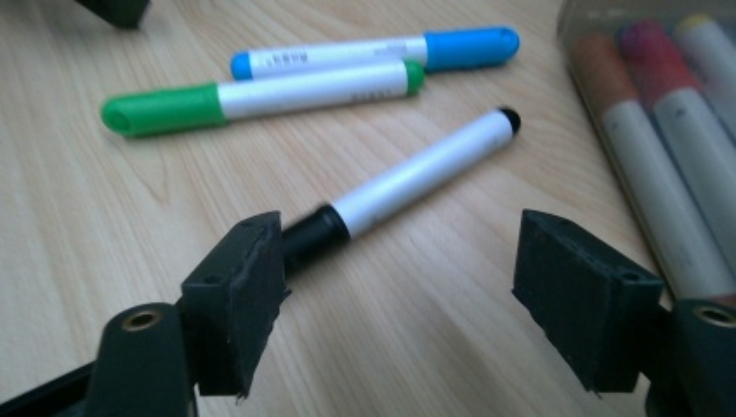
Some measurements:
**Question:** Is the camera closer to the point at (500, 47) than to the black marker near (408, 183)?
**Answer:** no

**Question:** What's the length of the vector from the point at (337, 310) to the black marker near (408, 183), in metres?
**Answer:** 0.051 metres

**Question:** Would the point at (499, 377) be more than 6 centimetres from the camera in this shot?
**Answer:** yes

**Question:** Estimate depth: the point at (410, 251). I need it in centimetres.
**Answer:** 13.8 centimetres

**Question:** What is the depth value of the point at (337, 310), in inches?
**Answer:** 5.0 inches

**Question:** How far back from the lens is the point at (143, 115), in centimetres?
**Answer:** 14.9 centimetres

